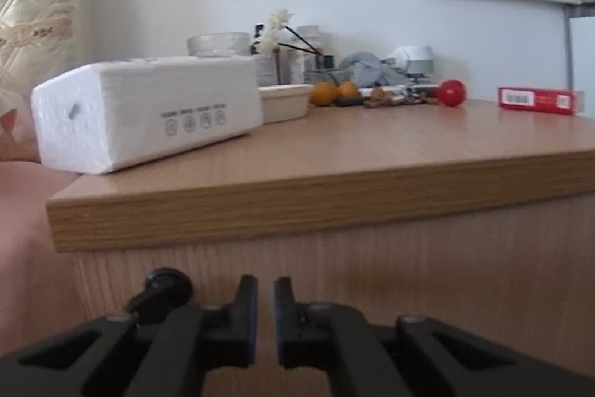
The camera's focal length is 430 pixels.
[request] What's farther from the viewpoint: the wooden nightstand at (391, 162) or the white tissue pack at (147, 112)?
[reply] the white tissue pack
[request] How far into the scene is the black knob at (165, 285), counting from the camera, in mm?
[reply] 183 mm
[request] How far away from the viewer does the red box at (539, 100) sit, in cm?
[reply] 35 cm
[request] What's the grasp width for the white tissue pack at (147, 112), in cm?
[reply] 6 cm
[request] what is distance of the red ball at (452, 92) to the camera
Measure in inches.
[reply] 16 in
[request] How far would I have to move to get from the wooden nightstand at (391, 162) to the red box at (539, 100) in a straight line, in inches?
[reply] 11 in
